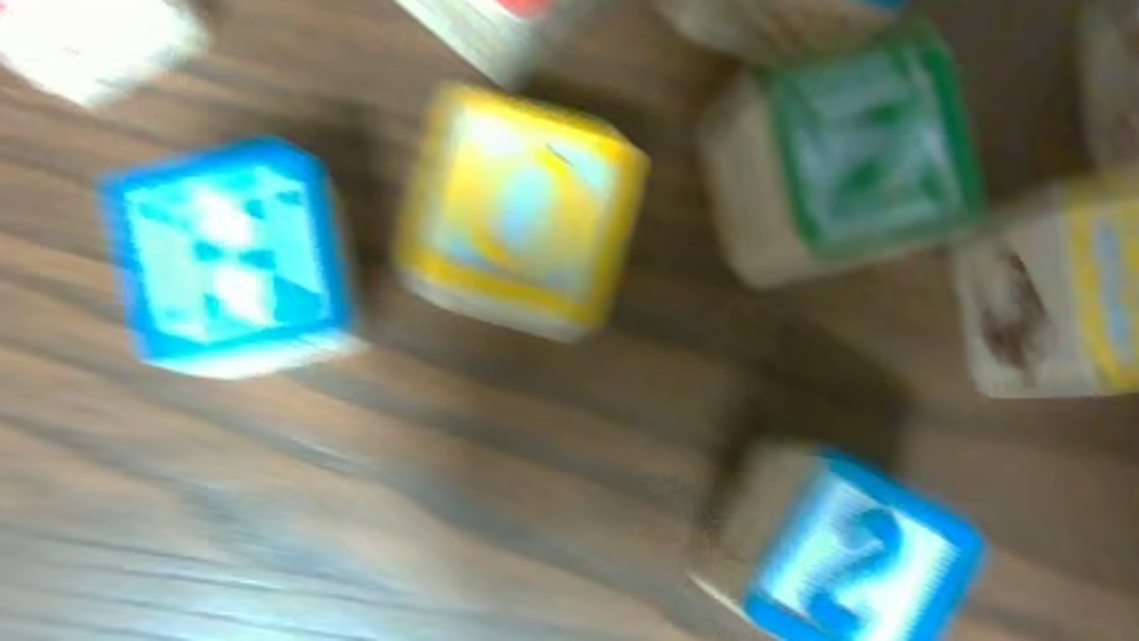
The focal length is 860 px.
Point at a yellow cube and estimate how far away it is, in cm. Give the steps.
Pixel: (1113, 283)
Edges: (1099, 183), (1131, 389)
Apparent size = √((1131 - 1099)² + (389 - 183)²) = 208 px
True size ≈ 3.3 cm
Depth = focal length · true size / apparent size = 860 · 3.3 / 208 = 13.6 cm
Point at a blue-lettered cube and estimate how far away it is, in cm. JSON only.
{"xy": [834, 557], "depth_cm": 13.4}
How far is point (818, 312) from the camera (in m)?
0.163
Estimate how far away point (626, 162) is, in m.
0.132
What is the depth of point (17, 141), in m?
0.162
